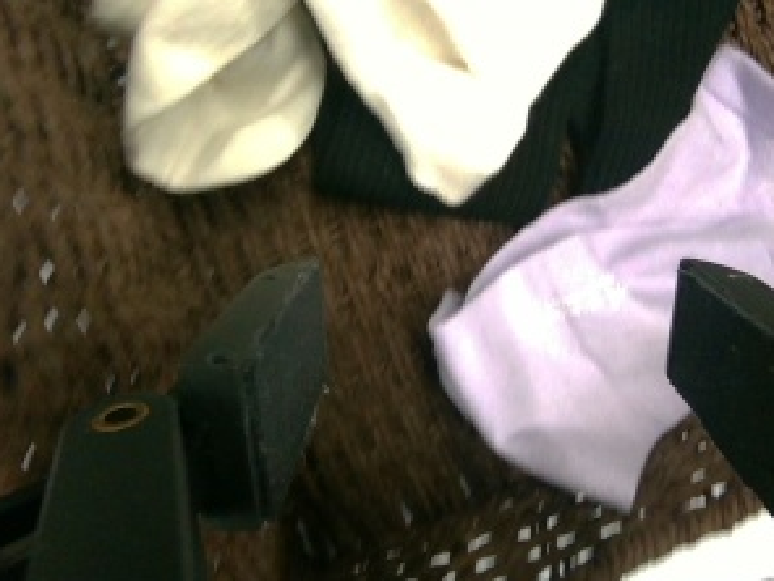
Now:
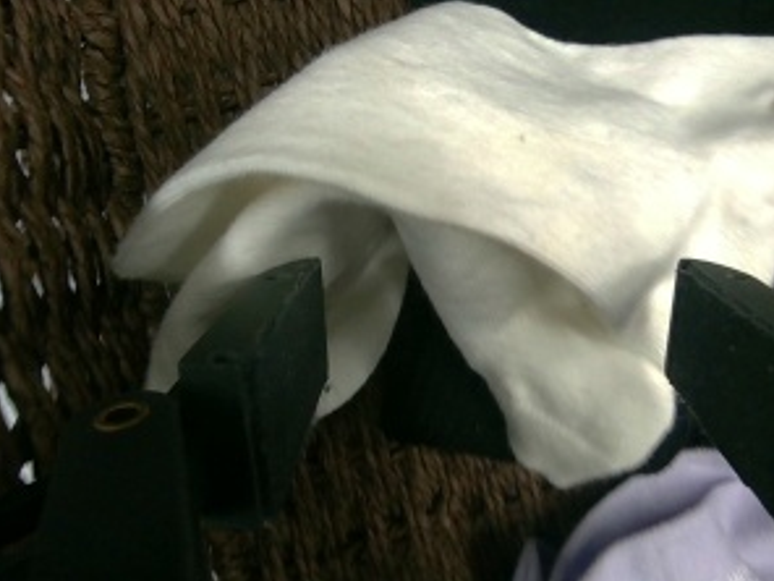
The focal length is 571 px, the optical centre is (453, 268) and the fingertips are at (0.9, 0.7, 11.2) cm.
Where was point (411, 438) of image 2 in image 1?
[337, 193]
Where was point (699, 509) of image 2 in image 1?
[571, 236]
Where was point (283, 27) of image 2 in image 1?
out of view
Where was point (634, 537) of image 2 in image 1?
[523, 260]
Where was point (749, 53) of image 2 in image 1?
out of view
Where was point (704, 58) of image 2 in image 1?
out of view
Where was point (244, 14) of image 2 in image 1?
out of view
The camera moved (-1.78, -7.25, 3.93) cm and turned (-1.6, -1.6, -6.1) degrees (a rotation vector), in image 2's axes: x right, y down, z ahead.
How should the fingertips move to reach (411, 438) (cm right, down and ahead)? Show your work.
In image 1: (337, 193)
Lens distortion: small
Corrected for the turn = (337, 193) rotated by (1.6, 1.6, 6.1) degrees = (362, 166)
Shift in y = 166 - 438 = -272 px
Pixels from centre = 166 - 268 = -102 px
Depth = (focal length × move down - pixels from centre × move ahead) / shift = (571 × (-7.25) - (-102) × 3.93) / (-272) = (-4139.75 - (-400.86)) / (-272) = -3738.89 / (-272) = 13.7 cm
Right of the camera = (x - centre x) × depth / focal length = (411 - 453) × 13.7 / 571 = -1.0 cm
Down from the camera = (y - centre y) × depth / focal length = (438 - 268) × 13.7 / 571 = 4.1 cm
Offset = (right, down, depth) - fingertips = (-1.0, 4.1, 13.7) - (0.9, 0.7, 11.2) = (-1.9, 3.4, 2.5) cm
Between the fingers? no
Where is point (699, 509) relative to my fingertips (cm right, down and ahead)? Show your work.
In image 1: (571, 236)
Lens distortion: small
Corrected for the turn = (571, 236) rotated by (1.6, 1.6, 6.1) degrees = (592, 233)
Shift in y = 233 - 509 = -276 px
Pixels from centre = 233 - 268 = -35 px
Depth = (focal length × move down - pixels from centre × move ahead) / shift = (571 × (-7.25) - (-35) × 3.93) / (-276) = (-4139.75 - (-137.55)) / (-276) = -4002.2 / (-276) = 14.5 cm
Right of the camera = (x - centre x) × depth / focal length = (699 - 453) × 14.5 / 571 = 6.2 cm
Down from the camera = (y - centre y) × depth / focal length = (509 - 268) × 14.5 / 571 = 6.1 cm
Offset = (right, down, depth) - fingertips = (6.2, 6.1, 14.5) - (0.9, 0.7, 11.2) = (5.3, 5.4, 3.3) cm
Between the fingers? no
